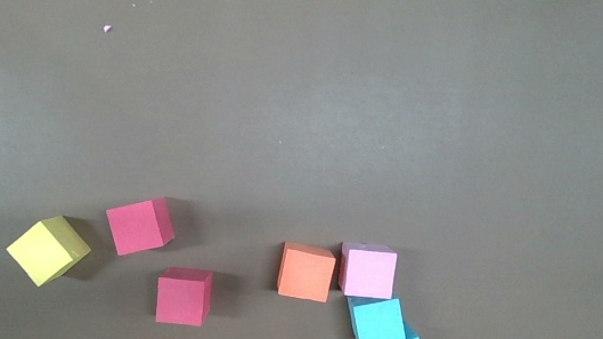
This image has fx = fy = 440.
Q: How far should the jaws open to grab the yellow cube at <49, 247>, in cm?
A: Around 7.7 centimetres, I'd say.
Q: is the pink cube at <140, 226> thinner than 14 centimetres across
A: Yes
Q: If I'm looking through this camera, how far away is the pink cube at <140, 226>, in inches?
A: About 21.5 inches.
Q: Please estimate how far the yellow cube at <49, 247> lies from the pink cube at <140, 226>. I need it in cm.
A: My estimate is 12.0 centimetres.
